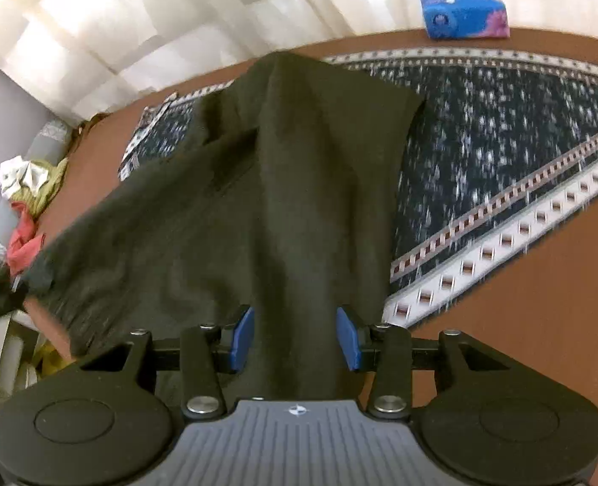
From the lens, point (205, 389) is about 6.3 cm away.
The distance between the lens and point (513, 289) is 19.7 cm.
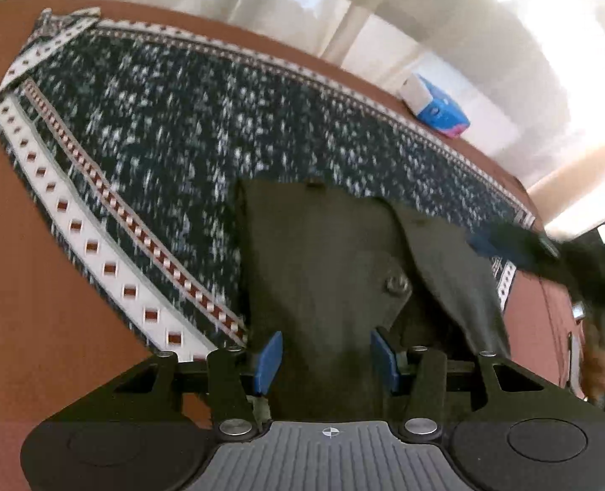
From the lens, point (324, 2) is about 39.4 cm away.
The distance between the lens and point (218, 438) is 5.5 cm.
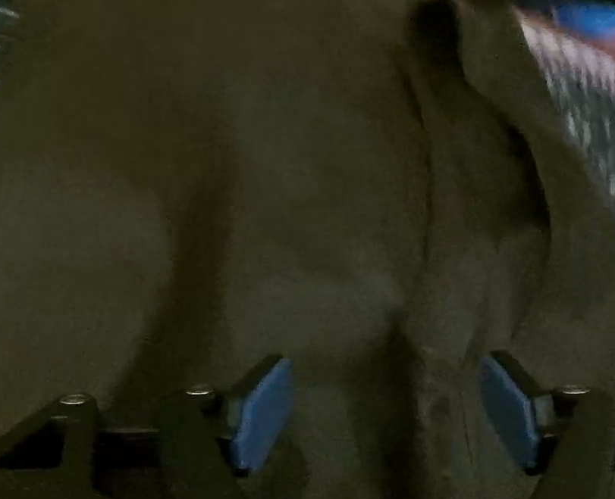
From the lens, point (199, 484) is about 7.4 cm away.
The distance between the lens and point (585, 107) is 34.1 cm.
